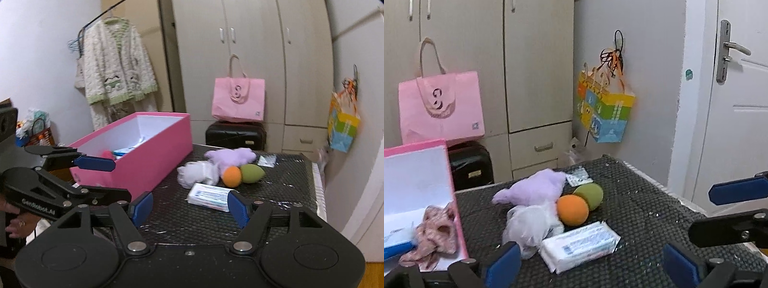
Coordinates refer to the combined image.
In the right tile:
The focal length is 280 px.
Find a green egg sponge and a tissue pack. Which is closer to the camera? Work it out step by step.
Green egg sponge: pixel (590, 195), depth ≈ 39.5 cm
Tissue pack: pixel (580, 245), depth ≈ 31.5 cm
Compare the depths: 31.5 < 39.5
Answer: tissue pack
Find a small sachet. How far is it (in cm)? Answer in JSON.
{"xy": [577, 176], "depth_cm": 49.7}
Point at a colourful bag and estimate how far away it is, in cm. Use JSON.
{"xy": [605, 111], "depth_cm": 96.0}
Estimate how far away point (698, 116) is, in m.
0.869
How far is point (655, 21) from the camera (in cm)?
79.5
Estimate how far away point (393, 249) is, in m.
0.246
